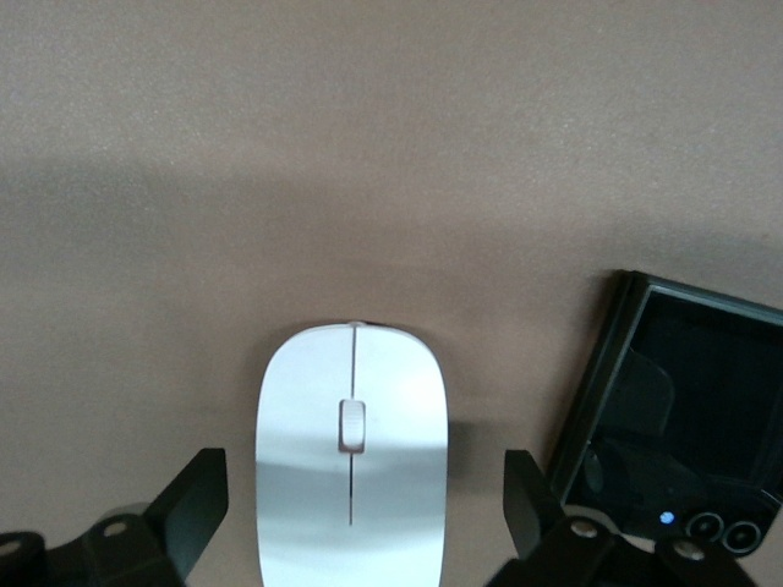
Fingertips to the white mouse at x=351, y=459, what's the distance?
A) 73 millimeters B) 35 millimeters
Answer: B
